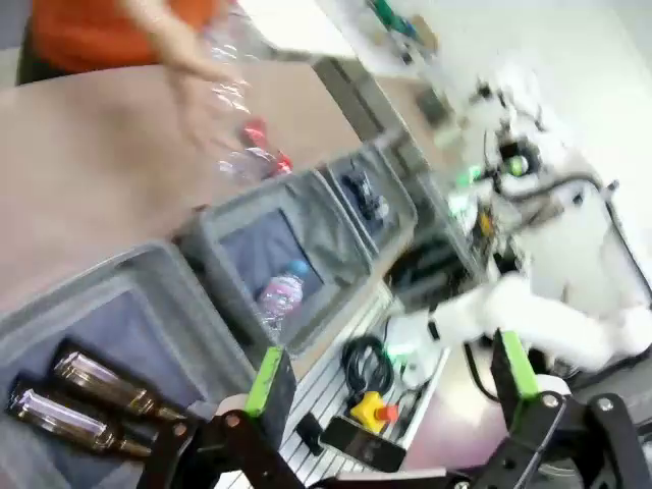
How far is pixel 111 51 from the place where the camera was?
49.3 cm

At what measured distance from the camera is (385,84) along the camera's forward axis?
182.4 centimetres

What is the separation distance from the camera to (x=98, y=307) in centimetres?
36.7

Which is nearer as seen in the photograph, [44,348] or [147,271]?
[44,348]

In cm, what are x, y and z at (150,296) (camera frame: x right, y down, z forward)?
(-21.6, 5.7, 41.5)

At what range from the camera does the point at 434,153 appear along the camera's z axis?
1939 mm

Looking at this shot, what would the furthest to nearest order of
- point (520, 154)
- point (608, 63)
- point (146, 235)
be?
point (608, 63), point (520, 154), point (146, 235)

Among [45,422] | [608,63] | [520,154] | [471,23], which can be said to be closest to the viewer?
[45,422]

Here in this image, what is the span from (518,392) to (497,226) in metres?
2.312

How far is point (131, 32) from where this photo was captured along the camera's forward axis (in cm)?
48.3

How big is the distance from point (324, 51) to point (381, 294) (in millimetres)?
860

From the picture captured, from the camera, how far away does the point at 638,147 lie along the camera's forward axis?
2.170 meters

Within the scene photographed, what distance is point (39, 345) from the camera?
29.6 centimetres

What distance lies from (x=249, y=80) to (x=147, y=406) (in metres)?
0.700

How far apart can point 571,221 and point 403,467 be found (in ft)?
10.244

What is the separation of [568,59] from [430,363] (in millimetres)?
2848

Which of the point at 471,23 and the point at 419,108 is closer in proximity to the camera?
the point at 419,108

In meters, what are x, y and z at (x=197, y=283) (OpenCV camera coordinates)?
(-0.144, 0.037, 0.394)

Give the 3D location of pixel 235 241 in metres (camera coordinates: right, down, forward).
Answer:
(-0.141, -0.013, 0.565)

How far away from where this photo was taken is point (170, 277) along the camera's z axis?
1.300ft

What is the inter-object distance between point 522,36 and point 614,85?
34.91 inches

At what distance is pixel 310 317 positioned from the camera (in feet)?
1.956
